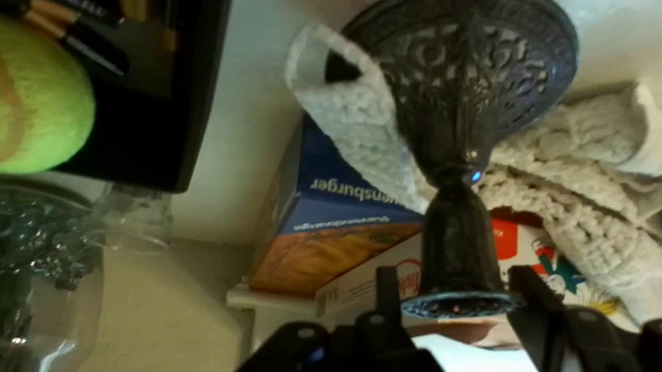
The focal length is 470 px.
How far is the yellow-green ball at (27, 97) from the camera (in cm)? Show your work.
Physical span ≈ 5.7 cm
Endpoints: (27, 25), (27, 173)
Span in the image = 173 - 25 = 148 px
Depth = focal length · physical span / span in the image = 470 · 5.7 / 148 = 18.1 cm
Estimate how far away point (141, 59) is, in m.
0.208
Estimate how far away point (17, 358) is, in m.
0.347
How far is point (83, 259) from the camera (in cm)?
38.5
